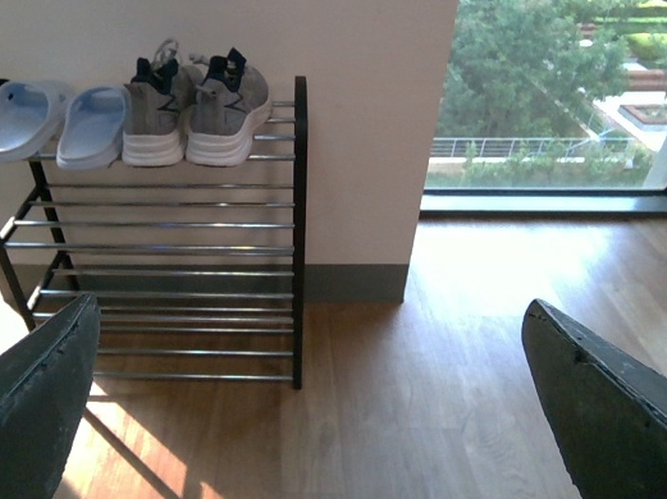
How far is the shoe at (234, 105) from me, looking through this camera, in cm? A rough figure will do. -> I'd estimate 66 cm.
How long is the shoe at (234, 105) please, in cm? A rough figure will do. -> 15 cm, roughly.
